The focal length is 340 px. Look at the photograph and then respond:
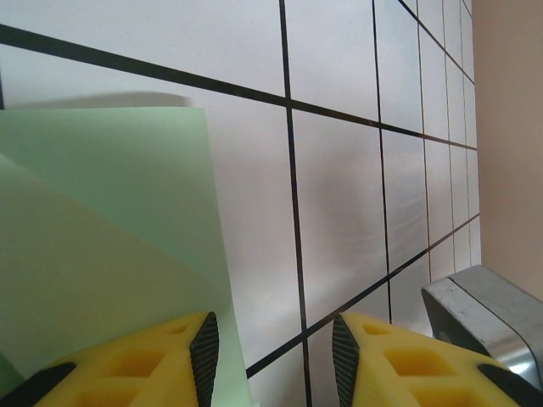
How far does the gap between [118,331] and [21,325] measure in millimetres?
20

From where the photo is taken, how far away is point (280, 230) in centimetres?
13.5

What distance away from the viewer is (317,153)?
0.158 m

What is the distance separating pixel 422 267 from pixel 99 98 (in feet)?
0.901

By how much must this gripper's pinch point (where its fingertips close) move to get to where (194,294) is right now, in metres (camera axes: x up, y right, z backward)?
(0.008, -0.024, -0.006)

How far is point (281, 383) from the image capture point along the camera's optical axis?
133mm

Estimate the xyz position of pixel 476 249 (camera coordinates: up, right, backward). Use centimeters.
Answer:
(-6.5, 30.5, -49.2)

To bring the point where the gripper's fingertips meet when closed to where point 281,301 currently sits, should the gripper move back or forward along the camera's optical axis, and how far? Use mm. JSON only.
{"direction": "forward", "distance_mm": 41}

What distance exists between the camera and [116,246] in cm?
8.2

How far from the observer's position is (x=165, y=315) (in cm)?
9.1

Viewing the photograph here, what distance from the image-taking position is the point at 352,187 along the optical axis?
18.4 cm

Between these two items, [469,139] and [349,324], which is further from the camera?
[469,139]

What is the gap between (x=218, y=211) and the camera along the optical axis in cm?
10.8

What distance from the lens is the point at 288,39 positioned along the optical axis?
14.1 centimetres

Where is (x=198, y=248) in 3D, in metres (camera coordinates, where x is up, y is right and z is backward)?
(-0.013, -0.022, -0.102)

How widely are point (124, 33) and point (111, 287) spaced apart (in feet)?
0.212

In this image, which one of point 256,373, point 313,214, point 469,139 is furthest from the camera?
point 469,139

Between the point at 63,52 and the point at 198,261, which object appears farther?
the point at 198,261

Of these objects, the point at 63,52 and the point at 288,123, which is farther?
the point at 288,123

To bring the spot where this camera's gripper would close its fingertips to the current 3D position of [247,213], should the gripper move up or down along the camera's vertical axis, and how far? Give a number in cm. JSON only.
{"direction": "up", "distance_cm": 3.1}

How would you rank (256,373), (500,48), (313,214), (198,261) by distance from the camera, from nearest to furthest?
(198,261) < (256,373) < (313,214) < (500,48)

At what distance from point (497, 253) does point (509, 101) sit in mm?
254

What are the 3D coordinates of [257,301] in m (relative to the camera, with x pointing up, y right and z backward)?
(-0.035, -0.005, -0.124)

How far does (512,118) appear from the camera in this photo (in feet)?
1.772

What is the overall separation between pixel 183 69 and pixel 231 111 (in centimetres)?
2.1

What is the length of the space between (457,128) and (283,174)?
36.2 cm

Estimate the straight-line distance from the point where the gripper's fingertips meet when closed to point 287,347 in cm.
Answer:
4.9
